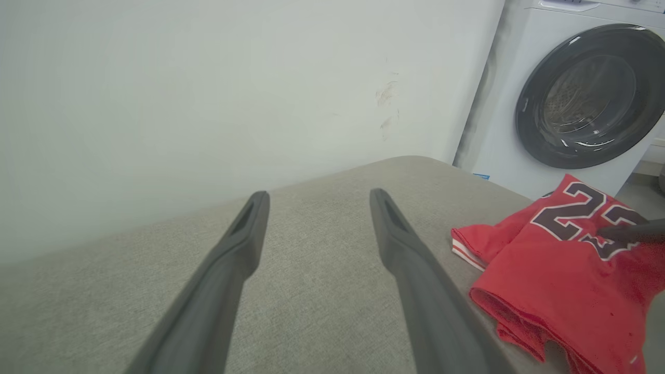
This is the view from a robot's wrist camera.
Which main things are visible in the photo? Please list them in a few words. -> Red jersey, washing machine, pale wall, gripper fingers
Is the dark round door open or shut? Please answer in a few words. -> It is shut.
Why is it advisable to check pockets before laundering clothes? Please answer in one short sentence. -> Items left in pockets may be damaged or may damage the laundry.
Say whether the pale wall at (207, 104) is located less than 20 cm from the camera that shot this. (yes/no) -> No.
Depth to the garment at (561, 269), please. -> ~24.7 cm.
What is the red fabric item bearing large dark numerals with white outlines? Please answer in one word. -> Jersey
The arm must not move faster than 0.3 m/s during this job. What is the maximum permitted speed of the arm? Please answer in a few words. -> 0.3 m/s
